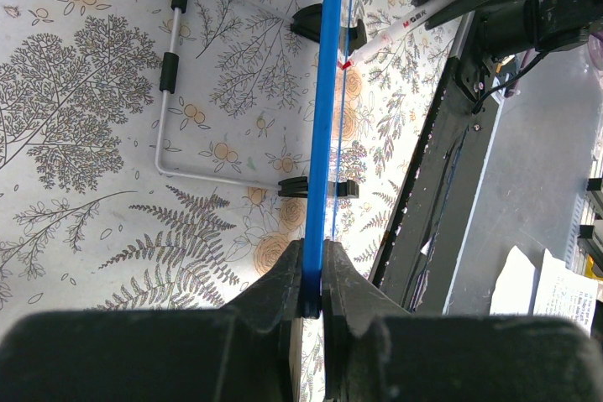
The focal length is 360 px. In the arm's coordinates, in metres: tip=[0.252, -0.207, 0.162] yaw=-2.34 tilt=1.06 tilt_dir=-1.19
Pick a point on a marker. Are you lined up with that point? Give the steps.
Marker: pixel (416, 18)
Where the gripper would land, going straight down: (201, 236)
Offset right in the image ≈ 0.084 m
Offset up in the image ≈ 0.135 m
Image right, in the arm's axes = (cos(yaw), sin(yaw)) = (cos(-2.34), sin(-2.34)) = (-0.696, -0.718)
Image up, in the arm's axes = (-sin(yaw), cos(yaw)) = (0.718, -0.696)
Move = offset right × image right + offset up × image up = 0.084 × (-0.696, -0.718) + 0.135 × (0.718, -0.696) = (0.038, -0.154) m
New position = tip + move = (0.252, -0.207) + (0.038, -0.154) = (0.290, -0.361) m
Distance to move = √(0.038² + (-0.154)²) = 0.159 m
Lined up (within 0.02 m)? 0.159 ≥ 0.02, so no
